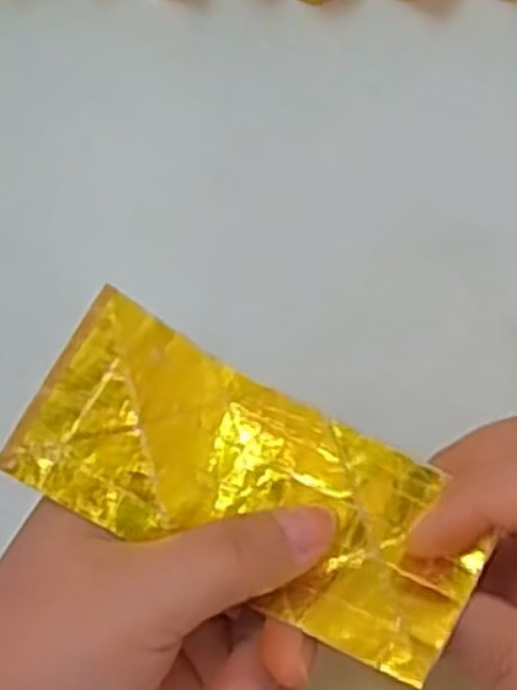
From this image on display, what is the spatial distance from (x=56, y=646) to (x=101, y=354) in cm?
7.7

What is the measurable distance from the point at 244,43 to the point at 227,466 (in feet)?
0.70

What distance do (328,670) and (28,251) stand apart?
189 mm

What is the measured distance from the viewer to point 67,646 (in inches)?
9.68

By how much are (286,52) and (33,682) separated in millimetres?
274

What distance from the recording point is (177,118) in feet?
1.30

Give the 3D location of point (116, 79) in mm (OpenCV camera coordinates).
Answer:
(-58, -109, 403)

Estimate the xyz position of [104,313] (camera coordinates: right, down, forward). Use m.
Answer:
(-0.042, -0.009, 0.270)

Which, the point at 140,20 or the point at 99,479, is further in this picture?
the point at 140,20

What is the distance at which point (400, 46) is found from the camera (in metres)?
0.41

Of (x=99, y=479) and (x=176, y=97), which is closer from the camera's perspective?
(x=99, y=479)

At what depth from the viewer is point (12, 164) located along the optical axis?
0.39 m

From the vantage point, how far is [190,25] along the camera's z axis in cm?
41.6

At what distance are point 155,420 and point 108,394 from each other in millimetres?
15

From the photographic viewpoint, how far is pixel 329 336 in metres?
0.36

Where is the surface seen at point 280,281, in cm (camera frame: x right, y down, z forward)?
(0.9, -2.4, 37.1)

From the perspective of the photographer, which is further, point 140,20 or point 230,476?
point 140,20

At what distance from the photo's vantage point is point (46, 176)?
38.4 cm

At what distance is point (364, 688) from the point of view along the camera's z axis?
12.13 inches

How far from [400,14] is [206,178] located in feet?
0.38

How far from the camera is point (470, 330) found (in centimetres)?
36.4
